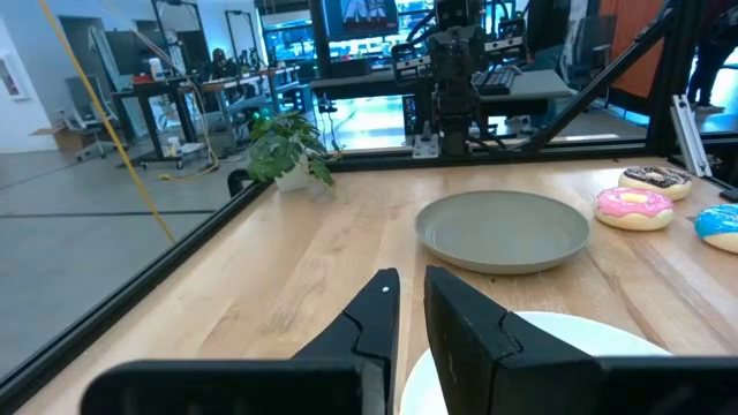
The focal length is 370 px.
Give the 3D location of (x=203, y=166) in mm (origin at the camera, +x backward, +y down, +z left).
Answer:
(-3696, -445, 1674)

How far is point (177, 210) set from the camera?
2.715m

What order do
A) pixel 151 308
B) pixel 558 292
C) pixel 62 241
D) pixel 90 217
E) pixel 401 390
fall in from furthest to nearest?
pixel 90 217
pixel 62 241
pixel 151 308
pixel 558 292
pixel 401 390

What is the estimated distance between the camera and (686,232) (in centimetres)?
42.0

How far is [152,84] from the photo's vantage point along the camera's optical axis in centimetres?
350.0

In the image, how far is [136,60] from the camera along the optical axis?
11.937 ft

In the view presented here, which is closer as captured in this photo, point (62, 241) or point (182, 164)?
point (62, 241)

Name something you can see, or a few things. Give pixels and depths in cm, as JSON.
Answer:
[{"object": "thin slit", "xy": [412, 289], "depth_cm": 38.1}]

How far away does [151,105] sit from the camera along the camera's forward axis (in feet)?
12.082

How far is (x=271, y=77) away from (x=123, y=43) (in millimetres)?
1399

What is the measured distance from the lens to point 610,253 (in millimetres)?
398

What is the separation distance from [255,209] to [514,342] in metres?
0.622

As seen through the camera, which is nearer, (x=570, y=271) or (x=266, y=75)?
(x=570, y=271)

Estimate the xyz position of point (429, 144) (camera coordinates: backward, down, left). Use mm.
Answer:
(-797, -142, -123)

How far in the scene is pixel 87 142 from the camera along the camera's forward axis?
4056 millimetres

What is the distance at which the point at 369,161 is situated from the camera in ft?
2.534

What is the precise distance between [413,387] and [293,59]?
4.508 metres

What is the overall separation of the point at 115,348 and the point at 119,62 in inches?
164.54
